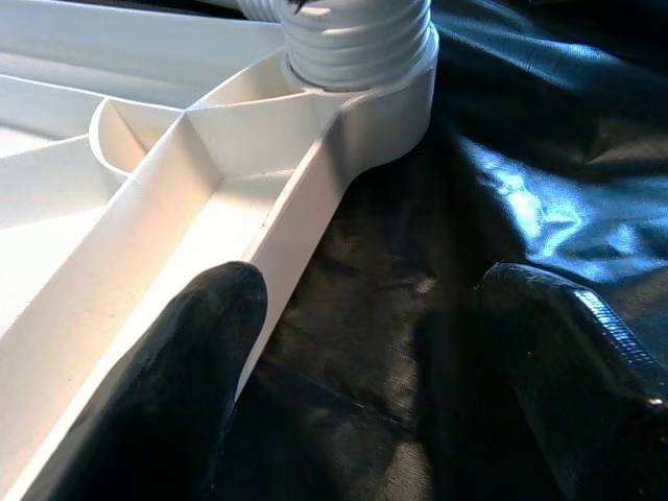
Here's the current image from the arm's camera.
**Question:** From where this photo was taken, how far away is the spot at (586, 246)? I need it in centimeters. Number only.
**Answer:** 12.6

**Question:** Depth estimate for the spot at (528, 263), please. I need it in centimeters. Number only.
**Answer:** 12.1

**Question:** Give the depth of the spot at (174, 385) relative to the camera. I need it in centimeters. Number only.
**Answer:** 6.2

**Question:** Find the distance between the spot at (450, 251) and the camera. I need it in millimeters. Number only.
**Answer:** 132

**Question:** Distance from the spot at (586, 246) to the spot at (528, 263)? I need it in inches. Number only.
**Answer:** 0.8

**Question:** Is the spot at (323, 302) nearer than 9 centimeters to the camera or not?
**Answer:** no

